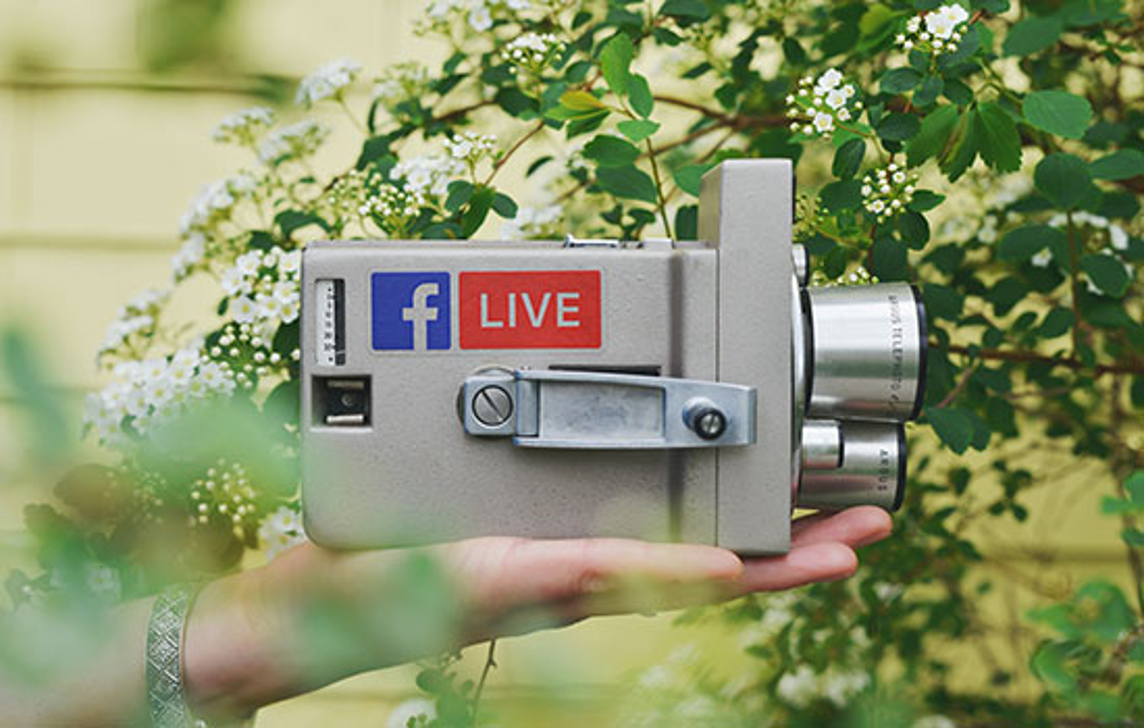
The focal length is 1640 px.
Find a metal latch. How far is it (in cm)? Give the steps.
Pixel: (606, 410)
Opposite edges: (462, 404), (754, 417)
Apparent size = sqrt((754 - 462)^2 + (417 - 404)^2) = 292 px
True size ≈ 7.6 cm
Depth = focal length * true size / apparent size = 1640 * 7.6 / 292 = 42.7 cm
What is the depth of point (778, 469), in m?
0.437
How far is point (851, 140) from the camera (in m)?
0.469
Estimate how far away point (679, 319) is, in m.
0.433
